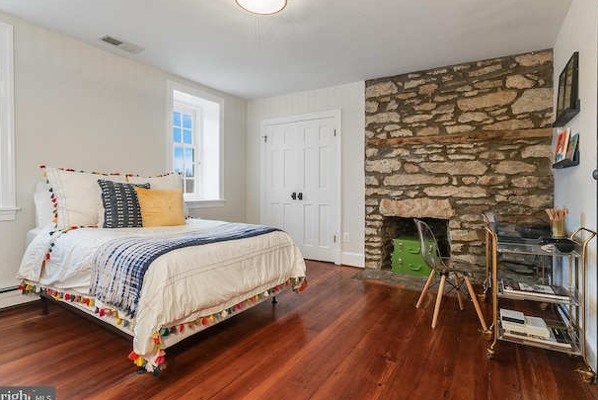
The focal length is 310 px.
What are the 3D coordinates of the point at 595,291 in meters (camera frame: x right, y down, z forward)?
(1.67, 0.52, 1.73)

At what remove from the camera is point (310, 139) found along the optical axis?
4468mm

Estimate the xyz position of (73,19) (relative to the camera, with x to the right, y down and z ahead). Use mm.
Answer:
(-1877, -1506, 2599)

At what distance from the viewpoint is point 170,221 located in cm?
284

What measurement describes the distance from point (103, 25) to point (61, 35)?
1.77ft

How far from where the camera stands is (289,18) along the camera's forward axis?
251 centimetres

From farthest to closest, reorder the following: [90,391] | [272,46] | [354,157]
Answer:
[354,157] → [272,46] → [90,391]

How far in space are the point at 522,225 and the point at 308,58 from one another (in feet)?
8.48

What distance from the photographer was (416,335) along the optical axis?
2212mm

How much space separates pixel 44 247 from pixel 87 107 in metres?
1.47

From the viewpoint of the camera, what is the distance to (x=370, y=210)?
4.04m

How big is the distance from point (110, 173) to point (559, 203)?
4393 millimetres

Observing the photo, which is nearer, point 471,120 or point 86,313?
point 86,313

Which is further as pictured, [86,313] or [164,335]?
[86,313]

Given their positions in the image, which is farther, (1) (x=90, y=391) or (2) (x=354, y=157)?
(2) (x=354, y=157)

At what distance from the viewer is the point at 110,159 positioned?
326 cm

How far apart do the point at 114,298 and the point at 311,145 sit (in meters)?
3.23

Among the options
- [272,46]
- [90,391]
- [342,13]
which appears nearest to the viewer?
[90,391]

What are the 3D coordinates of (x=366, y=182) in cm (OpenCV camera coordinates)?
(89, -23, 405)

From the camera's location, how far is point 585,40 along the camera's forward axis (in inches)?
77.9

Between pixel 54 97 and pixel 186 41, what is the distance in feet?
4.22

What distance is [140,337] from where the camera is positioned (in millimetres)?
1615

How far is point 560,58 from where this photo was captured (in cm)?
270
